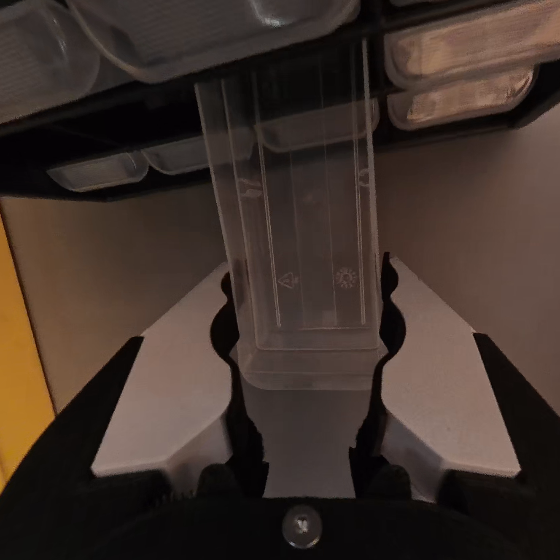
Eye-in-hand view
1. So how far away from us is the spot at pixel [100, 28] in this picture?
In camera coordinates, the spot at pixel [100, 28] has a depth of 7.6 centimetres.
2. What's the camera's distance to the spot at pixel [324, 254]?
The spot at pixel [324, 254] appears at a camera distance of 15.6 centimetres.
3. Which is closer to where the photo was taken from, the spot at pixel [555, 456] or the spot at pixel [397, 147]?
The spot at pixel [555, 456] and the spot at pixel [397, 147] differ in depth, and the closer of them is the spot at pixel [555, 456].
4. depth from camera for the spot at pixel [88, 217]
Seen from the camera, the spot at pixel [88, 217] lies at a depth of 26.8 centimetres.
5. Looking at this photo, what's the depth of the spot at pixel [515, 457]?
The spot at pixel [515, 457] sits 5.7 centimetres from the camera.
